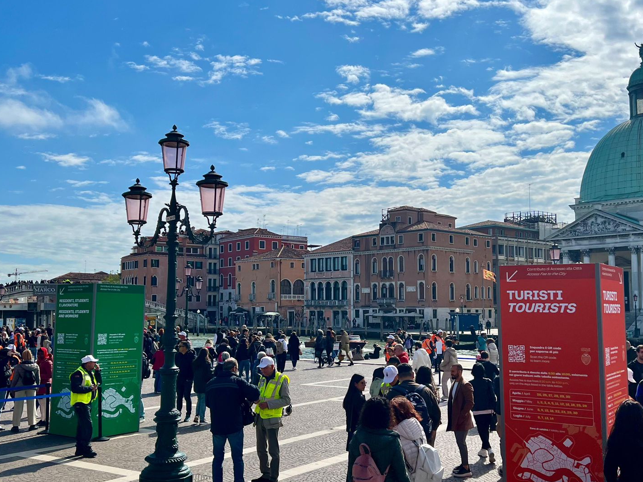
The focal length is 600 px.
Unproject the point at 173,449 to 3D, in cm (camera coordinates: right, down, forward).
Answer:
(-198, 279, 799)

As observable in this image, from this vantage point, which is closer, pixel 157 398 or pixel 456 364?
pixel 456 364

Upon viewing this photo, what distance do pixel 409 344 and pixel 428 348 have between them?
4207mm

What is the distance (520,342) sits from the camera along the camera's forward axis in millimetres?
6972

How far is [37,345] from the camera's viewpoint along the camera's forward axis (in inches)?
859

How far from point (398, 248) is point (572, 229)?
19.1m

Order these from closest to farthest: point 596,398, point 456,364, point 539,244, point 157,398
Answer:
point 596,398
point 456,364
point 157,398
point 539,244

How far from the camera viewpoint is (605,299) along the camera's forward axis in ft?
21.9

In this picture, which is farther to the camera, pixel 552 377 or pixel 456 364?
pixel 456 364

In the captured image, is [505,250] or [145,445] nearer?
[145,445]

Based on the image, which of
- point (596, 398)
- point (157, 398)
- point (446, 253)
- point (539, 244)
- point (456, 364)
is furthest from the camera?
point (539, 244)

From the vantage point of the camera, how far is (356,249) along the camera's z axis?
70975 mm

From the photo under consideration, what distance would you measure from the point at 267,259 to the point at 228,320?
9984mm

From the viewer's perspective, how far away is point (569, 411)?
258 inches

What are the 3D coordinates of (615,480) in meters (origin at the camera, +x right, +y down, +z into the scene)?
(2.35, 1.92, 4.73)

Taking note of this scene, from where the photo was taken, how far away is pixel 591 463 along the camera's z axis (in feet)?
20.9

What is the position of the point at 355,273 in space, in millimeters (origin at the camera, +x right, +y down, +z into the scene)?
(3982, 3894, 70548)

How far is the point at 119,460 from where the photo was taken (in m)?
9.51

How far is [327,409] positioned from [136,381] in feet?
15.7

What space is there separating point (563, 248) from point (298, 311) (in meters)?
32.1

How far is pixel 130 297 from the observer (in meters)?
12.0

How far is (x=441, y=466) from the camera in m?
5.19

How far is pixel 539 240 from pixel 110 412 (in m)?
75.7
